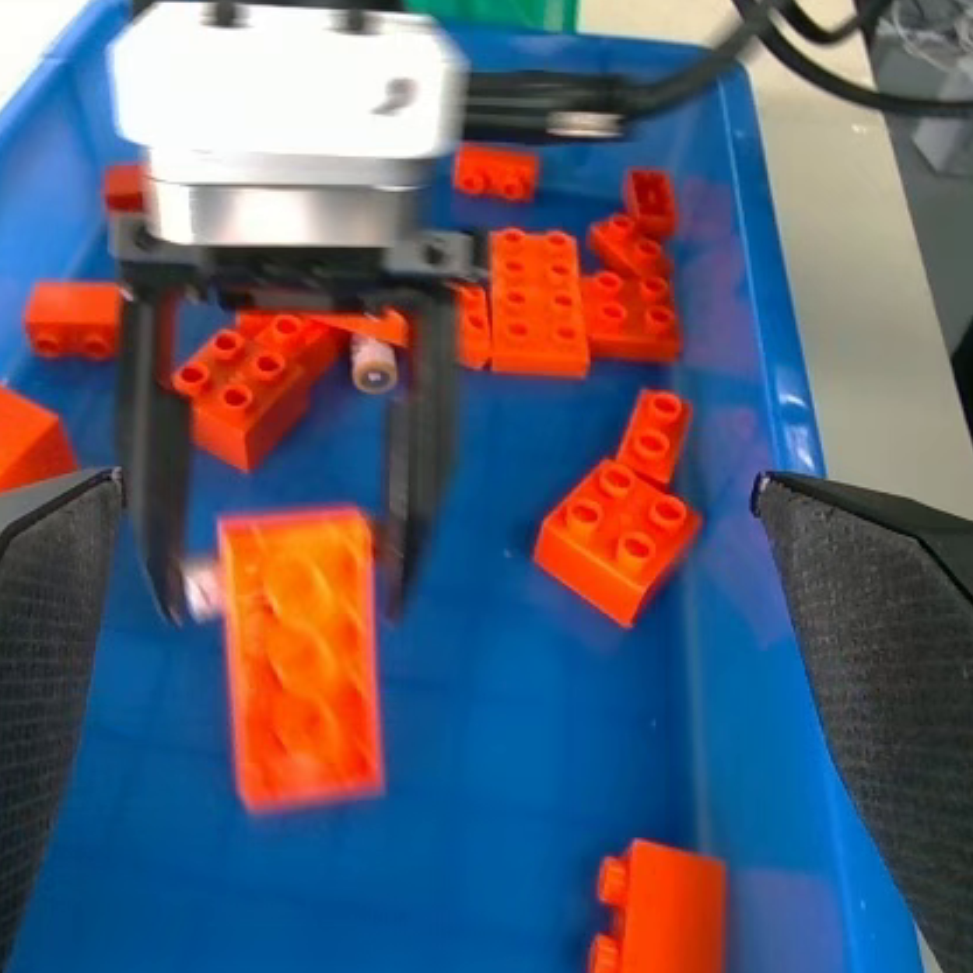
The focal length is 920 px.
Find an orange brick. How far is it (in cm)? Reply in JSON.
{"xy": [297, 568], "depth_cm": 19.3}
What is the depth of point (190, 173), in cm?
14.3
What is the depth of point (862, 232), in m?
0.34
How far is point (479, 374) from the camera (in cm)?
28.0
